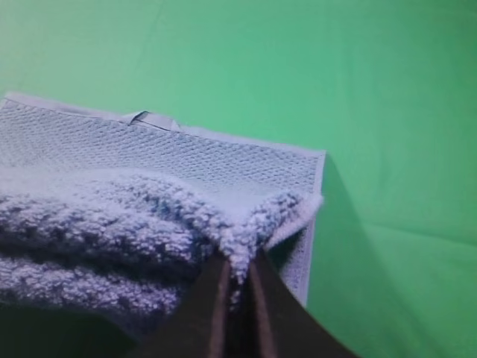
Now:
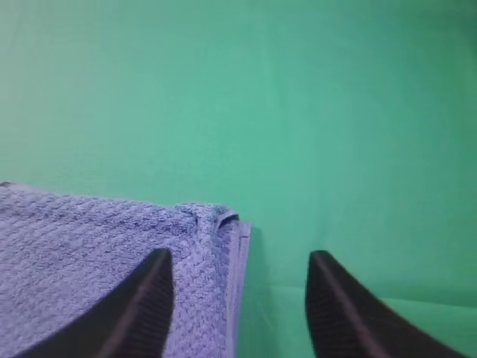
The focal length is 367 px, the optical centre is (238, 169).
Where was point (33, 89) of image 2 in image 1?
[146, 63]
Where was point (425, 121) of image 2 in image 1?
[474, 105]
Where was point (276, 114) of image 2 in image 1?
[338, 92]
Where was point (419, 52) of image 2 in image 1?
[471, 49]
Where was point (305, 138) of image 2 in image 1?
[363, 112]
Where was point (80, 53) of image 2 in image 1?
[184, 39]
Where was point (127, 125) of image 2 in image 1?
[216, 93]
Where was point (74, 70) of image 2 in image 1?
[178, 51]
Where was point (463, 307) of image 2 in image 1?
out of view
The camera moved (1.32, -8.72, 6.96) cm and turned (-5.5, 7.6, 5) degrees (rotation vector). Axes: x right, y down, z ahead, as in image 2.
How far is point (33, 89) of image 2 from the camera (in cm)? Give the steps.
Same point in image 1: (146, 63)
Lens distortion: small
Corrected for the turn = (146, 63) rotated by (5.5, -7.6, -5) degrees = (77, 29)
Disparity in y = 29 − 89 = -60 px
Pixels from centre = 29 − 169 = -140 px
Depth = (focal length × move down − pixels from centre × move ahead) / disparity = (367 × (-8.72) − (-140) × 6.96) / (-60) = (-3200.24 − (-974.4)) / (-60) = -2225.84 / (-60) = 37.1 cm
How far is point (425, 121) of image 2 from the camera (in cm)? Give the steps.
Same point in image 1: (474, 105)
Lens distortion: small
Corrected for the turn = (474, 105) rotated by (5.5, -7.6, -5) degrees = (407, 56)
Disparity in y = 56 − 121 = -65 px
Pixels from centre = 56 − 169 = -113 px
Depth = (focal length × move down − pixels from centre × move ahead) / disparity = (367 × (-8.72) − (-113) × 6.96) / (-65) = (-3200.24 − (-786.48)) / (-65) = -2413.76 / (-65) = 37.1 cm
